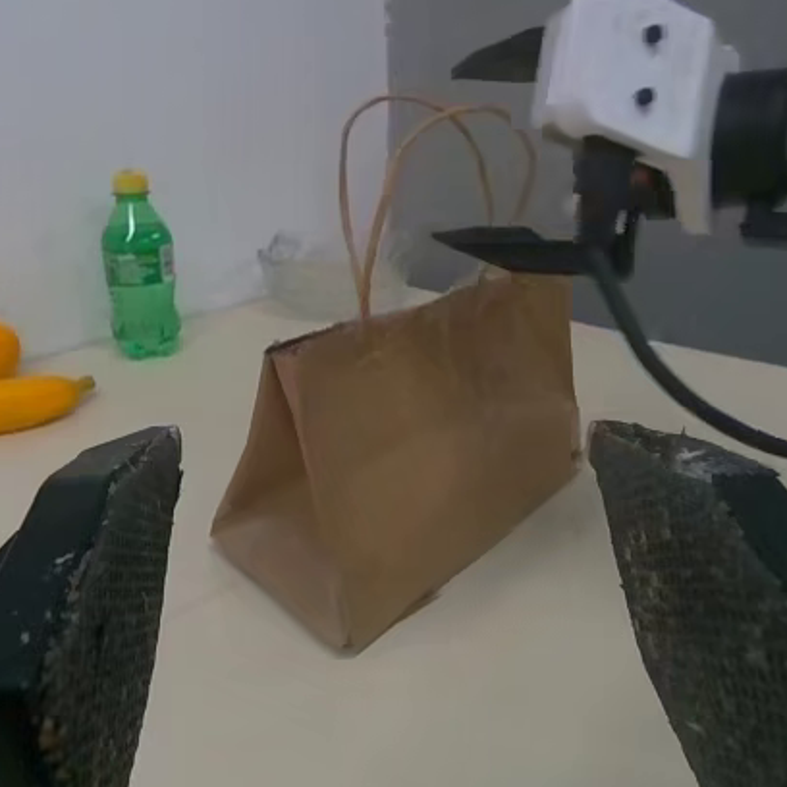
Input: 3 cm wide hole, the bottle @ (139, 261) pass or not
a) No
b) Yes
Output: a
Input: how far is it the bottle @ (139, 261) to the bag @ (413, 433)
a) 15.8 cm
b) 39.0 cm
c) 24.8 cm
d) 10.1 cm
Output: b
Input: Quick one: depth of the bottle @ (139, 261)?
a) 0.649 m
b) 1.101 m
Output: a
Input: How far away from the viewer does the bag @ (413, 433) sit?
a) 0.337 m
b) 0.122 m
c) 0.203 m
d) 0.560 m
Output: a
